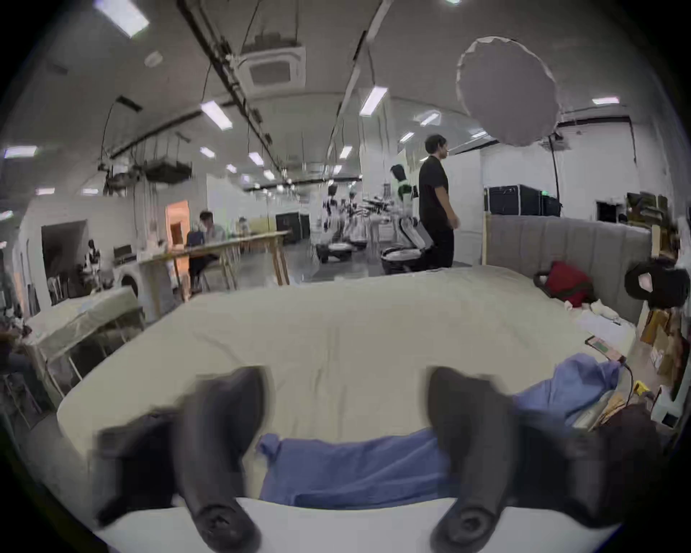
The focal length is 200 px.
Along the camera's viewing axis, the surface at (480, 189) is 227 cm out.
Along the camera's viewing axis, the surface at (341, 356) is 49 cm out.
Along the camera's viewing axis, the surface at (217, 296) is 107 cm out.
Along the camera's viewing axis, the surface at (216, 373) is 42 cm out.
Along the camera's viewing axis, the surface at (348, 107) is 526 cm out.
